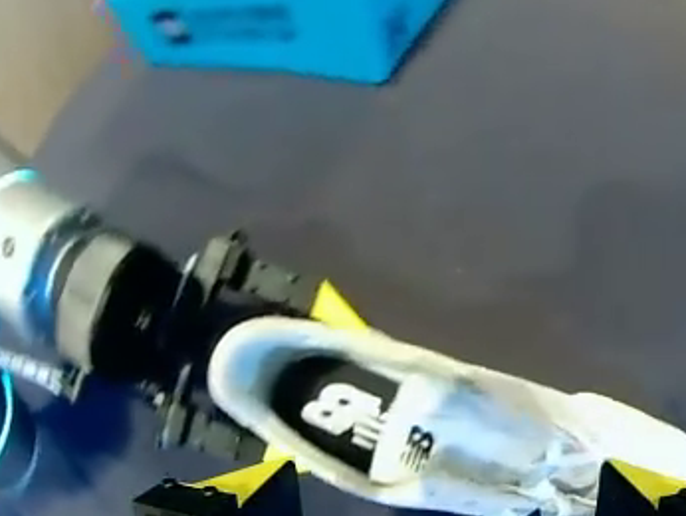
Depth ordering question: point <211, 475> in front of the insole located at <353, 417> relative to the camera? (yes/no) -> No
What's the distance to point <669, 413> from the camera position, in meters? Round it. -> Close to 0.20 m.
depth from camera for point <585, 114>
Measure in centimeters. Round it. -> 30 cm from the camera.
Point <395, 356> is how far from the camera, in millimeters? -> That's 199 mm.
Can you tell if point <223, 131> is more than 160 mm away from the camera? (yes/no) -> Yes
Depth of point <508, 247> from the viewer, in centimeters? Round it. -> Approximately 27 cm.
